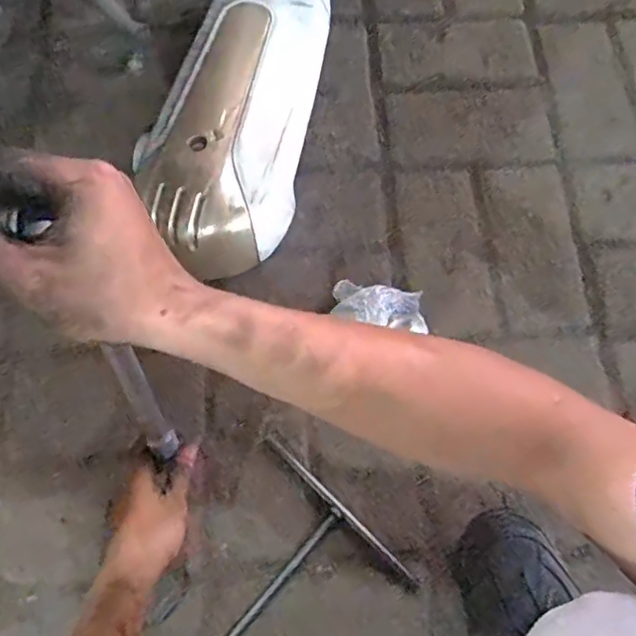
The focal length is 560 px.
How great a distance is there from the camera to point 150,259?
25.5 centimetres

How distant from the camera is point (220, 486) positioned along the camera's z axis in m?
0.564

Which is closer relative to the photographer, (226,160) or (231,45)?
(226,160)

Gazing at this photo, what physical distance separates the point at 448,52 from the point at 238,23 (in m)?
0.270

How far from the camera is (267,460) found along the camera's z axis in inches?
22.23

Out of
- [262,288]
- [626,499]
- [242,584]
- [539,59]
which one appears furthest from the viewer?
[539,59]

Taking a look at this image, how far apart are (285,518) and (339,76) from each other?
51.6cm

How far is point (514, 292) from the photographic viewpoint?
0.621 m

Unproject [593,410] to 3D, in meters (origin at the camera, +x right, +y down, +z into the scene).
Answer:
(0.148, 0.049, 0.302)

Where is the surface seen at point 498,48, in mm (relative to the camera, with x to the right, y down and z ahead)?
(229, -343, 679)

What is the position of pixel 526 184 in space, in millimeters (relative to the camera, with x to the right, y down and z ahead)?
(243, -156, 634)

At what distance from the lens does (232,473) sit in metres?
0.565

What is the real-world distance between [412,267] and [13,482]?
0.460m

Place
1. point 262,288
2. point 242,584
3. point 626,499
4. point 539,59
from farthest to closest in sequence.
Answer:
point 539,59, point 262,288, point 242,584, point 626,499

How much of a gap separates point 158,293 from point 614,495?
22.7 centimetres

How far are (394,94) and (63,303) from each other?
0.554 meters

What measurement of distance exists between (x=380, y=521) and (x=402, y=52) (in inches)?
22.05

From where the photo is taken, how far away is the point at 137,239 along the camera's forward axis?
251 millimetres

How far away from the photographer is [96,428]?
1.880 ft

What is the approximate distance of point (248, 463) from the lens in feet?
1.854

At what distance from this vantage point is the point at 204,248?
0.578 metres

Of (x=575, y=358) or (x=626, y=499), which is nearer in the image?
(x=626, y=499)

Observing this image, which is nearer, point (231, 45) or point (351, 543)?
point (351, 543)
